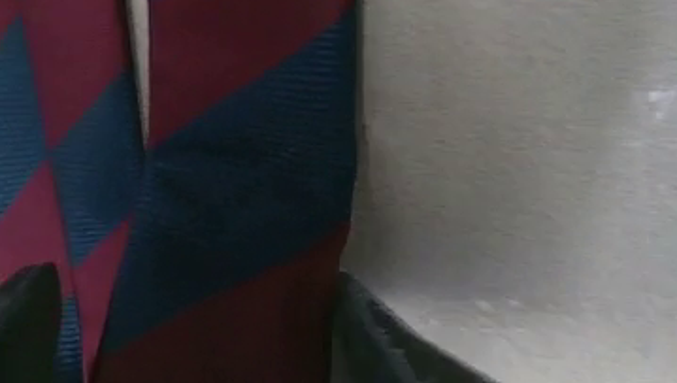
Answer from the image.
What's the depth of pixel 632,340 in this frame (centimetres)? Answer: 14.8 centimeters.
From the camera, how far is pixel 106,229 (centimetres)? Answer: 15.2 centimeters.
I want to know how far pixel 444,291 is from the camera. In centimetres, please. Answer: 15.2 centimeters.
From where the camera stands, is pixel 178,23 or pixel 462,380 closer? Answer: Pixel 462,380.
